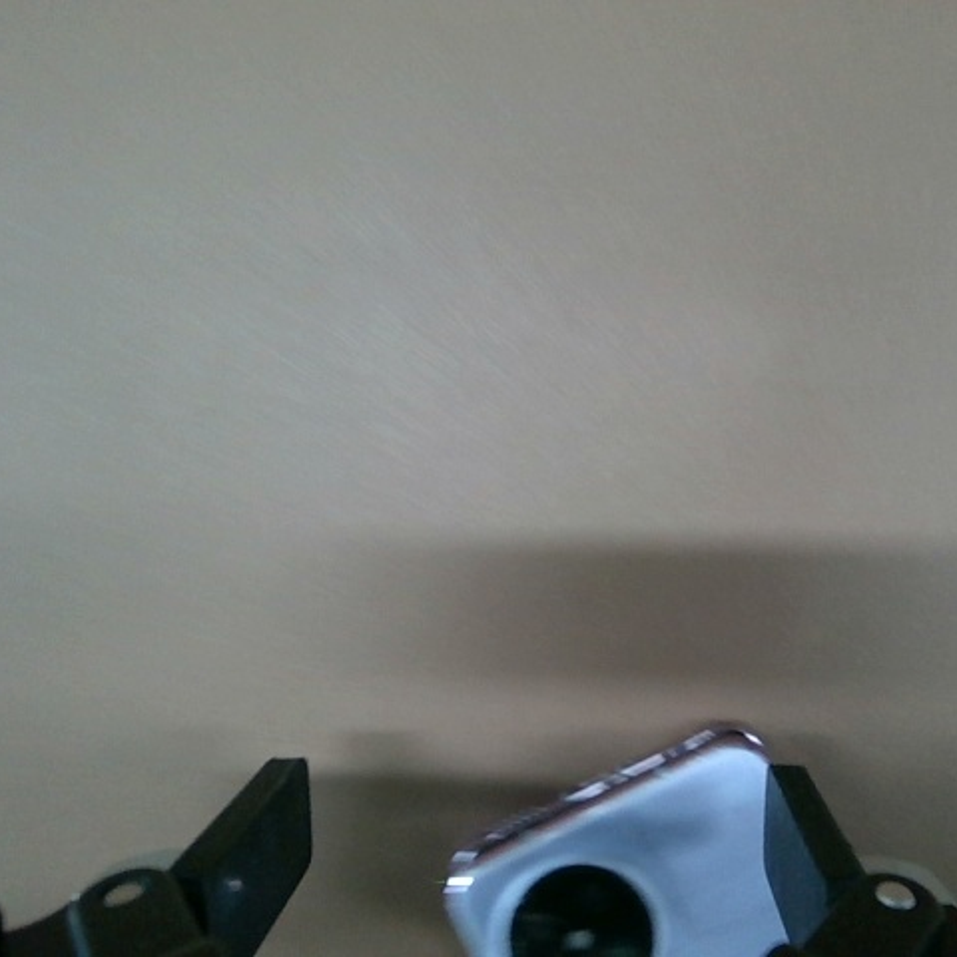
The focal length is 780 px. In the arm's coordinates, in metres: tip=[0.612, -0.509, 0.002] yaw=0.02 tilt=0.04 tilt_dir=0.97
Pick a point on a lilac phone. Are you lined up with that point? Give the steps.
Lilac phone: pixel (633, 858)
Where the gripper would land: (542, 749)
Offset right in the image: about 0.020 m
Offset up in the image: about -0.019 m
Image right, in the arm's axes = (cos(yaw), sin(yaw)) = (cos(0.02), sin(0.02)) = (1.000, 0.020)
Image up, in the arm's axes = (-sin(yaw), cos(yaw)) = (-0.020, 1.000)
Move = offset right * image right + offset up * image up = 0.020 * (1.000, 0.020) + (-0.019) * (-0.020, 1.000) = (0.020, -0.019) m
Goal = tip + move = (0.612, -0.509) + (0.020, -0.019) = (0.632, -0.528) m
Distance to move = sqrt(0.020^2 + (-0.019)^2) = 0.028 m
Lined up (within 0.02 m)? 0.028 >= 0.02, so no
